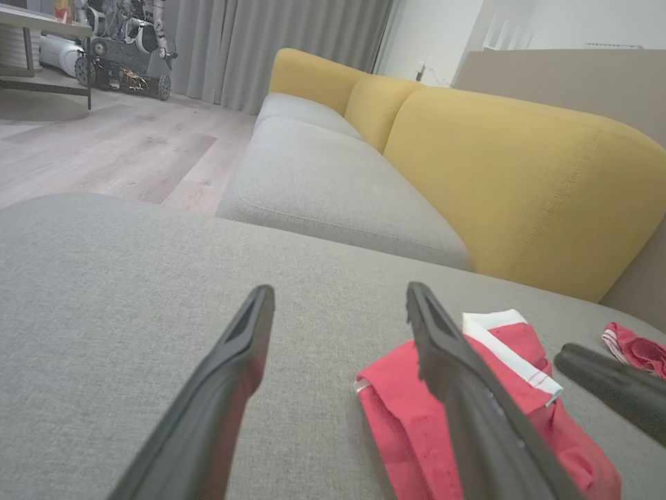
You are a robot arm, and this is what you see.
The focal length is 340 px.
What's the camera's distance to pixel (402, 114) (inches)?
59.7 inches

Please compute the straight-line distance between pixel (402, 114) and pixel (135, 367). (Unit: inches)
60.0 inches

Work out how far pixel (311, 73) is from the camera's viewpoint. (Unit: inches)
106.5 inches

